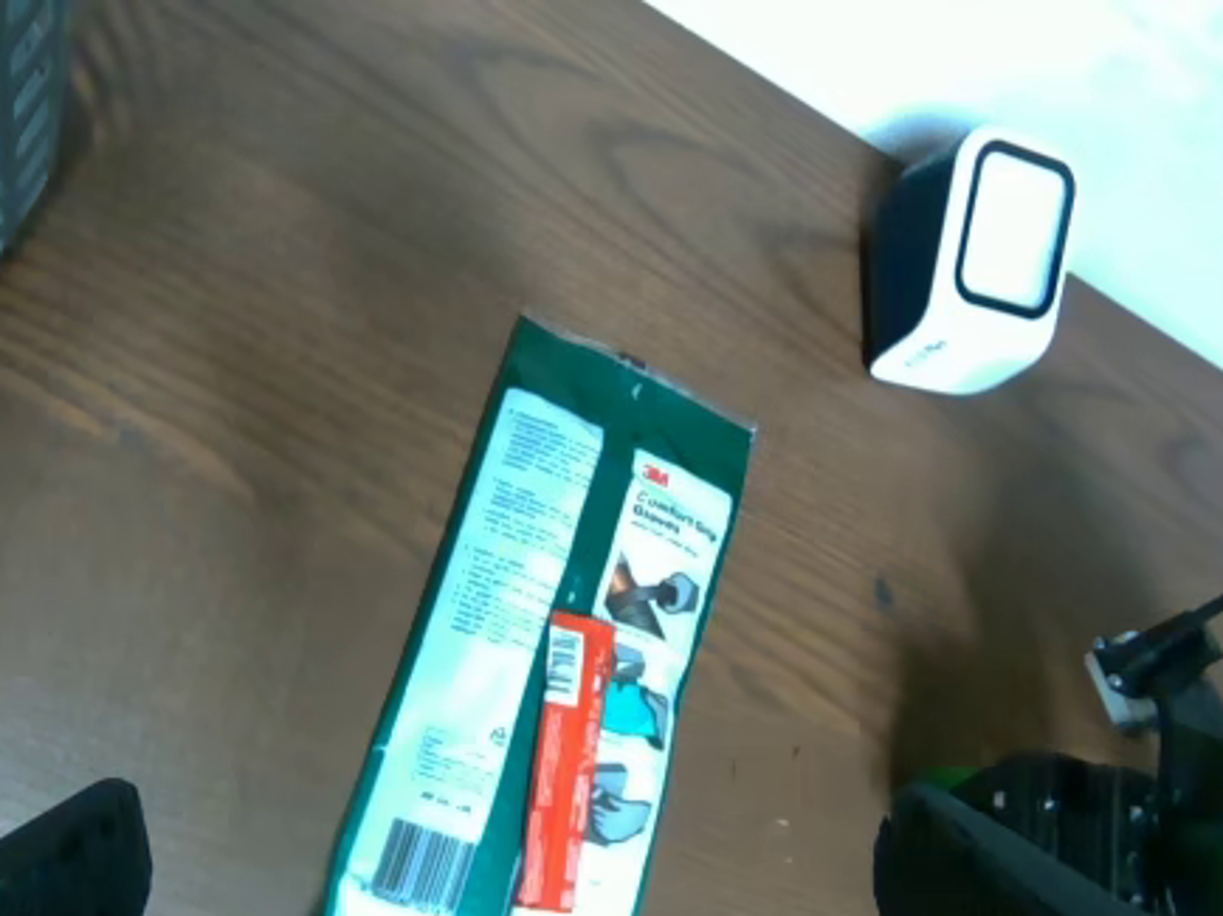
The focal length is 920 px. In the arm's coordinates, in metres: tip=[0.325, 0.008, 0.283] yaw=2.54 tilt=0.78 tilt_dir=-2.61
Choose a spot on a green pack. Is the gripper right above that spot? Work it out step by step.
Green pack: pixel (601, 480)
Going straight down, the gripper lands at: (213, 753)
Error right in the picture ~ 0.163 m
Error up in the picture ~ 0.124 m
Picture right, in the arm's axes = (cos(yaw), sin(yaw)) = (cos(2.54), sin(2.54)) = (-0.824, 0.566)
Picture up, in the arm's axes = (-sin(yaw), cos(yaw)) = (-0.566, -0.824)
Move = error right * picture right + error up * picture up = 0.163 * (-0.824, 0.566) + 0.124 * (-0.566, -0.824) = (-0.204, -0.010) m
New position = tip + move = (0.325, 0.008) + (-0.204, -0.010) = (0.121, -0.002) m
Length of the move = sqrt((-0.204)**2 + (-0.010)**2) = 0.204 m
Lined up (within 0.02 m)? 0.204 >= 0.02, so no
